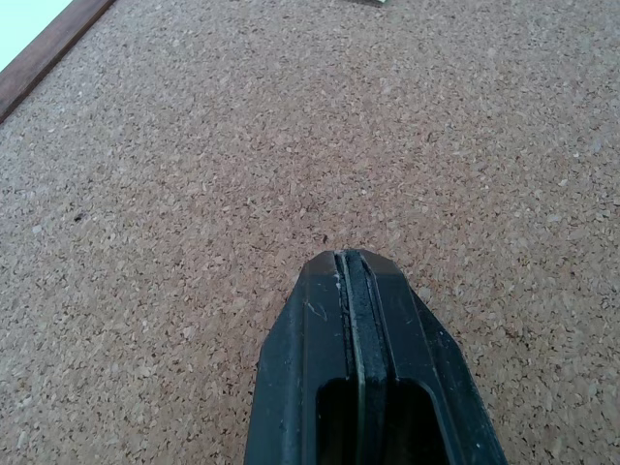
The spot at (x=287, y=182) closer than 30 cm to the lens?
Yes
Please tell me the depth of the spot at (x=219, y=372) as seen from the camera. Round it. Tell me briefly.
Maybe 10 cm.
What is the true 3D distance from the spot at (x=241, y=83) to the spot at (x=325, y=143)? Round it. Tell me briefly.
About 4 cm apart.
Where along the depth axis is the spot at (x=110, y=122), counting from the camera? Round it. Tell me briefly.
It's about 14 cm away.
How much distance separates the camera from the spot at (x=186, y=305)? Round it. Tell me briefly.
I'd say 11 cm.
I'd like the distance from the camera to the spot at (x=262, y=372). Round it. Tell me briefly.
6 cm, roughly.
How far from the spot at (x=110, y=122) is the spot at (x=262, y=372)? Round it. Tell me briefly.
Around 12 cm, point to point.
